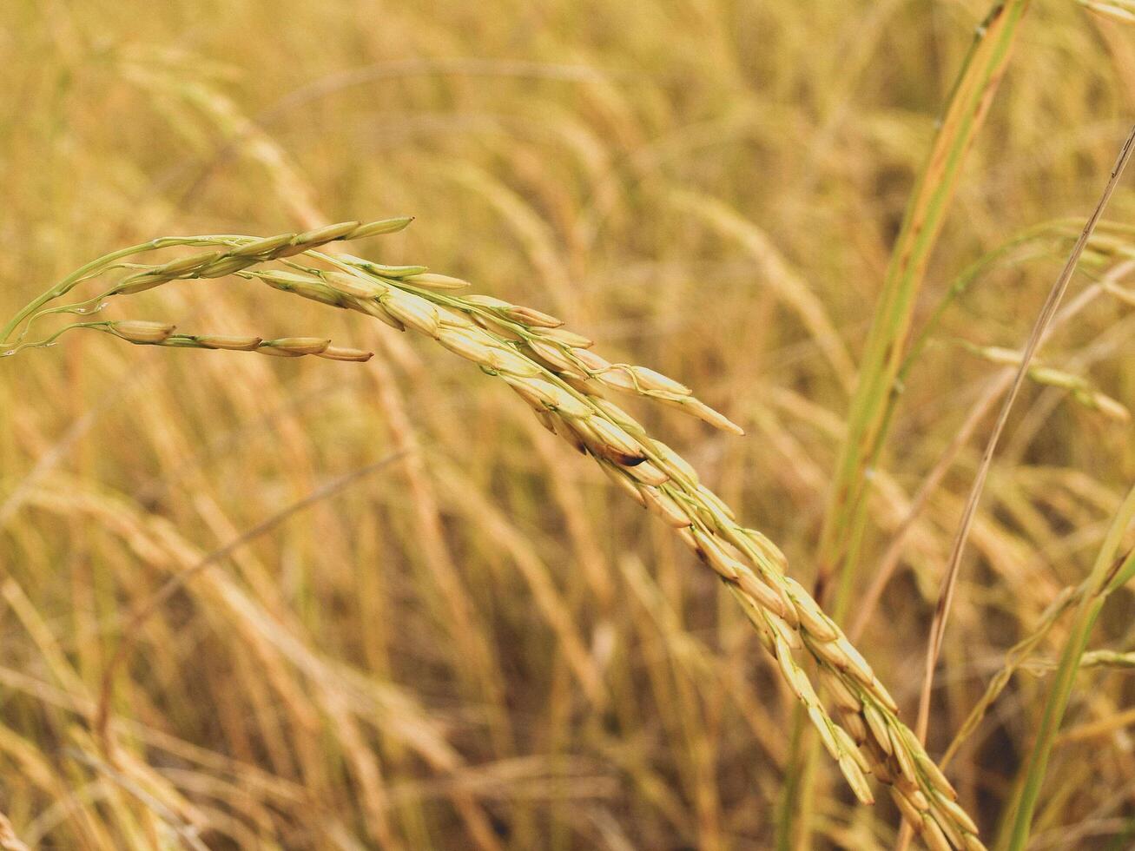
range to the thin dry straw at 203,565 ... 304 mm
